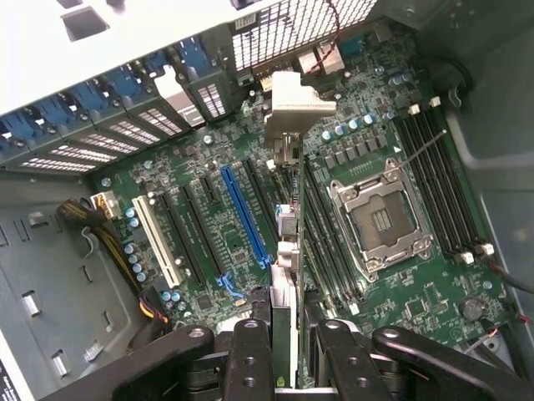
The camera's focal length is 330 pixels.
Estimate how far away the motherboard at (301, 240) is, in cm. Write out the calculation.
Physical span ≈ 30.6 cm
Endpoints: (163, 305), (461, 166)
Span in the image = √((461 − 163)² + (305 − 166)²) = 329 px
Distance = focal length × physical span ÷ span in the image = 330 × 30.6 ÷ 329 = 30.7 cm
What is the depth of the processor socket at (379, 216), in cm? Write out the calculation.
Physical span ≈ 8.3 cm
Endpoints: (365, 179), (398, 262)
Span in the image = √((398 − 365)² + (262 − 179)²) = 89 px
Distance = focal length × physical span ÷ span in the image = 330 × 8.3 ÷ 89 = 30.8 cm
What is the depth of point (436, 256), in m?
0.31
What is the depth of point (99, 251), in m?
0.27
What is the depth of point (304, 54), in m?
0.27
